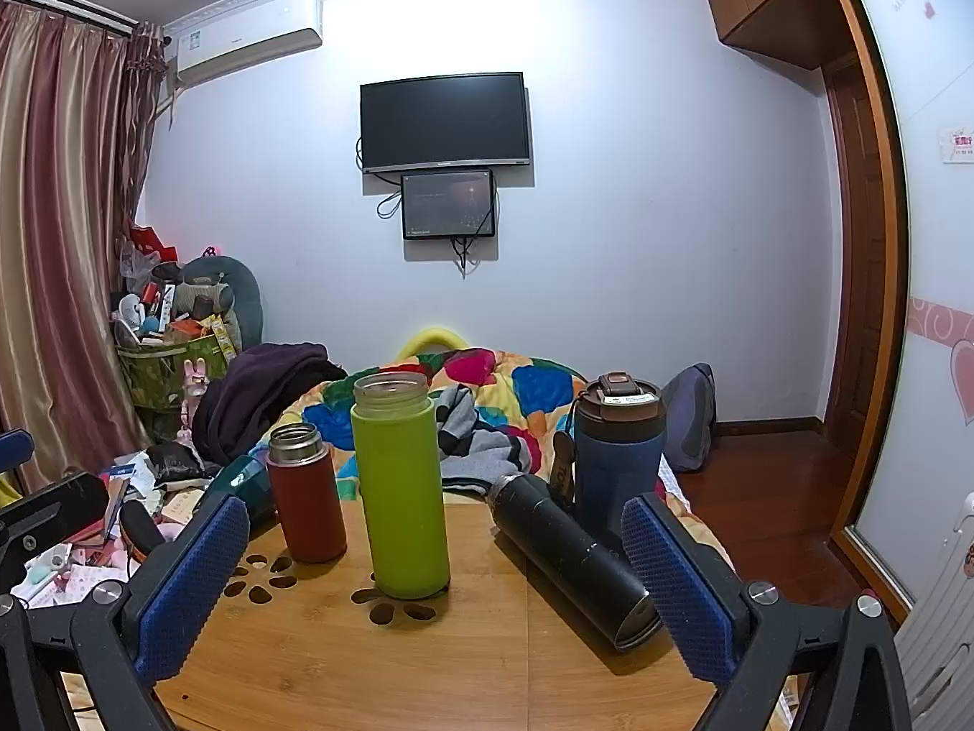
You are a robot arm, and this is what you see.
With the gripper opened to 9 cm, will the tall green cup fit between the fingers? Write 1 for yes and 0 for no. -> 1
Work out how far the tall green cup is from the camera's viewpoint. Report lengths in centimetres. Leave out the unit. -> 30.4
